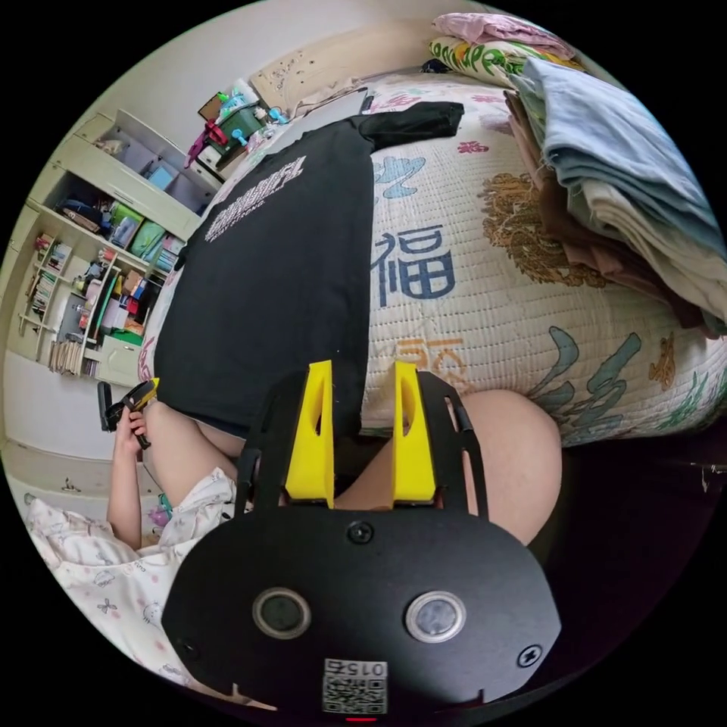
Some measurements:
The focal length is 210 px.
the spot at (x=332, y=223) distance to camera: 25 centimeters
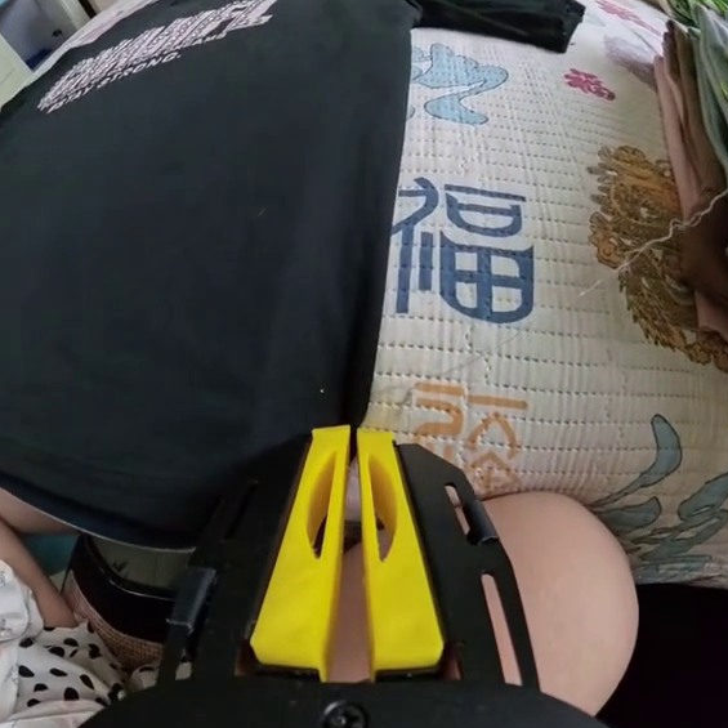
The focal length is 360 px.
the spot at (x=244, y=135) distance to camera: 24 centimeters
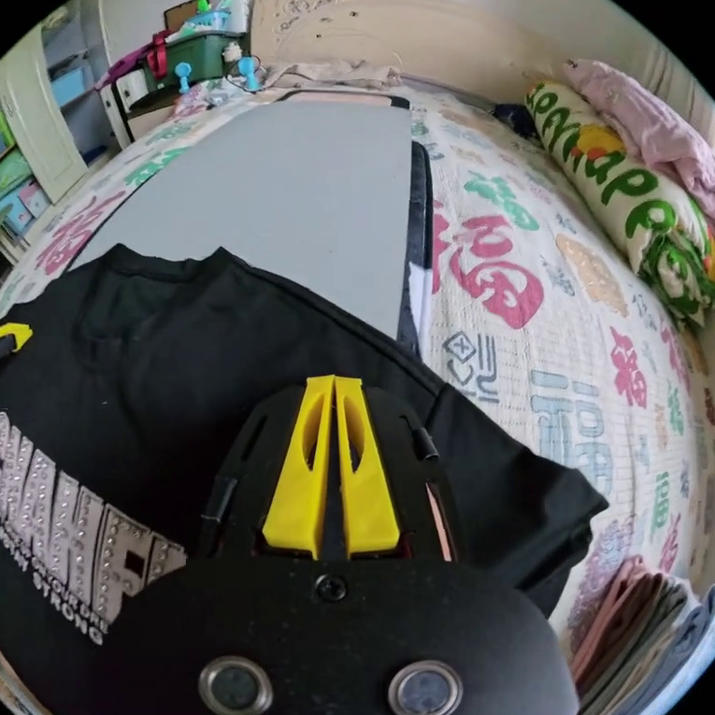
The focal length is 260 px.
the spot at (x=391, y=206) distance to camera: 35 centimeters
